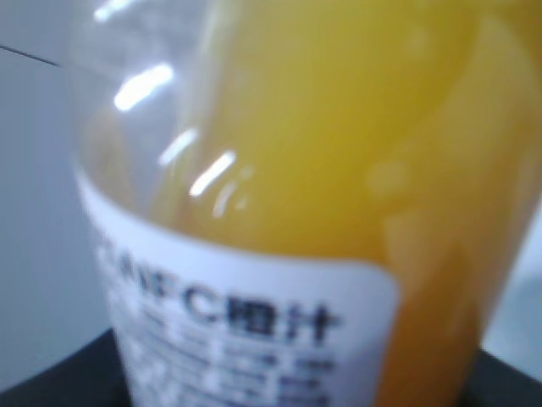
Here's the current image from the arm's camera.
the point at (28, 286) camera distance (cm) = 38.0
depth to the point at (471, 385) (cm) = 6.7
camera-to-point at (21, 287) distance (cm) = 38.1
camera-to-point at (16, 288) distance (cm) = 38.1
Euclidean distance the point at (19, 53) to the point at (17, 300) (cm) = 25.3
